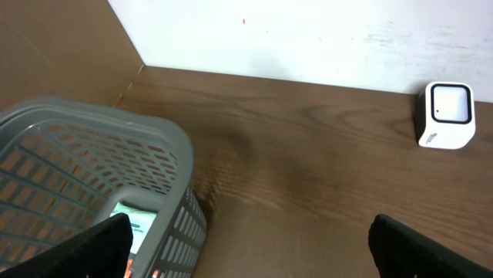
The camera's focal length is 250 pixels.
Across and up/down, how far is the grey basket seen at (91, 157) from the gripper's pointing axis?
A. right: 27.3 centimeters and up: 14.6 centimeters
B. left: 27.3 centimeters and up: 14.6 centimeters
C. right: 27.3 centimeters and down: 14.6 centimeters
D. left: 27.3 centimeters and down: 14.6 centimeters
D.
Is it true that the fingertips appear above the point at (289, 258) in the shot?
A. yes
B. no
A.
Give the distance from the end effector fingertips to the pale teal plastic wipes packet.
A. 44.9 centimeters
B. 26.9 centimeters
A.
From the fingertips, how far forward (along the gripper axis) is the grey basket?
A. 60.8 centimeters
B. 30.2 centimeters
B.
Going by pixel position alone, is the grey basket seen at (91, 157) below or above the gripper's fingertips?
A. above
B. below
A.
